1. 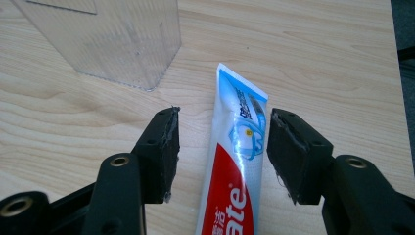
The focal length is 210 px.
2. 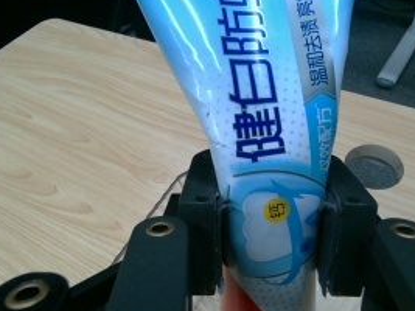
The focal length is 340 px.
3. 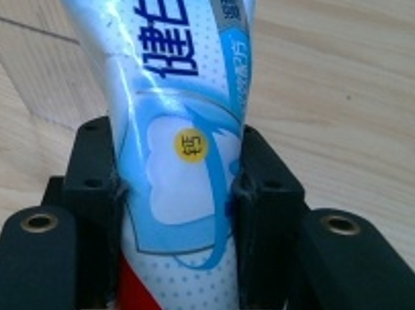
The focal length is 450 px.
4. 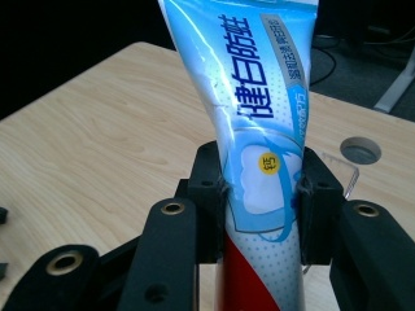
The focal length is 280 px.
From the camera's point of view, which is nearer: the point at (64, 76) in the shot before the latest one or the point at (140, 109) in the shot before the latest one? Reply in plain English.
The point at (140, 109) in the shot before the latest one.
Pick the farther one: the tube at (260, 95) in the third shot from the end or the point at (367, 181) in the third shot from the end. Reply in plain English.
The point at (367, 181) in the third shot from the end.
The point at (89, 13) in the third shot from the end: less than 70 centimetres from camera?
No
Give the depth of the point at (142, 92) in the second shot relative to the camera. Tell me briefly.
Close to 40.8 centimetres.
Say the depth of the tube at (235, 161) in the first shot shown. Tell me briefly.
Maybe 13.5 centimetres.
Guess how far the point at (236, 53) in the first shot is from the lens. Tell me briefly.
Close to 23.7 centimetres.
